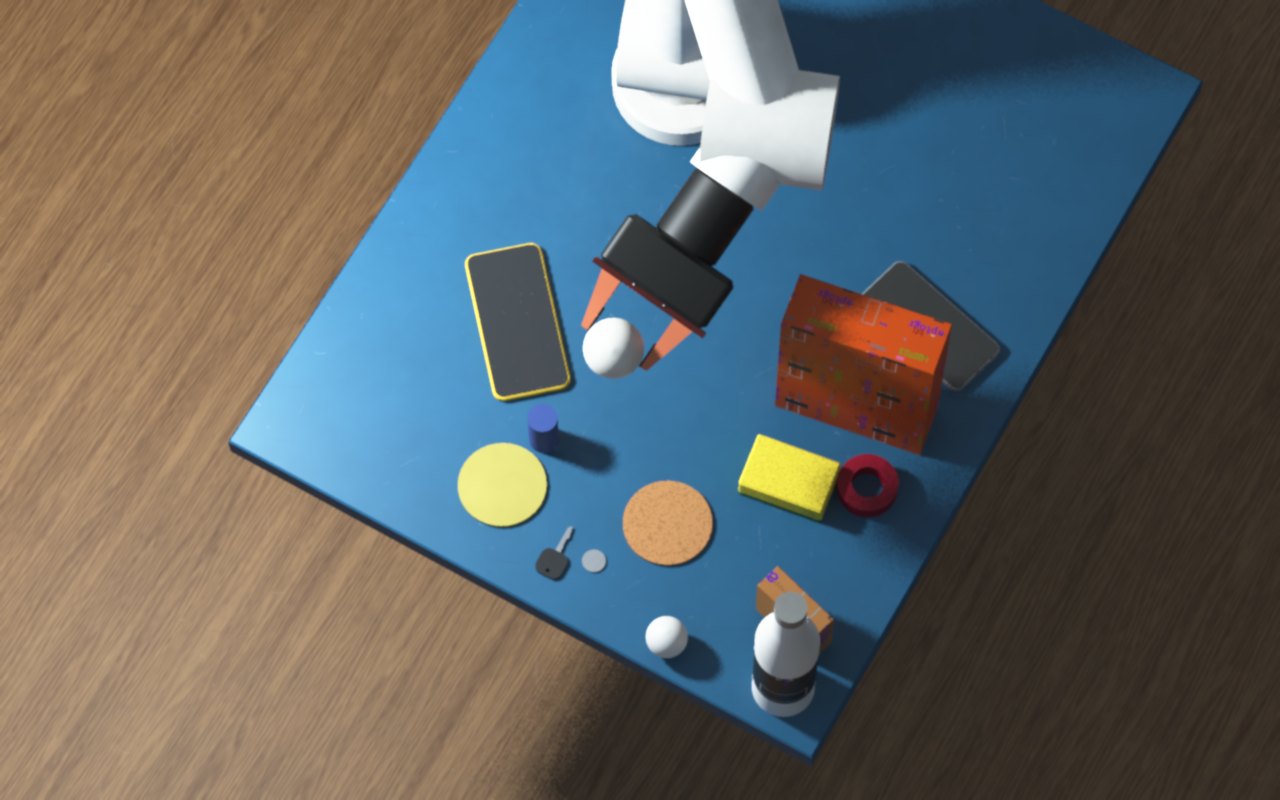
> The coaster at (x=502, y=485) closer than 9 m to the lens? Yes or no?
yes
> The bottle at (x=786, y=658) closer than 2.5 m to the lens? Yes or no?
no
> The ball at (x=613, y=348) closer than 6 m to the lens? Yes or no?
yes
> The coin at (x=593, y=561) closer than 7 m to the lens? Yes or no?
yes
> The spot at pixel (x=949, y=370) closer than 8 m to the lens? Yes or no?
yes
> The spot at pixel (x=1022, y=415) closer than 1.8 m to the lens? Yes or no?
no
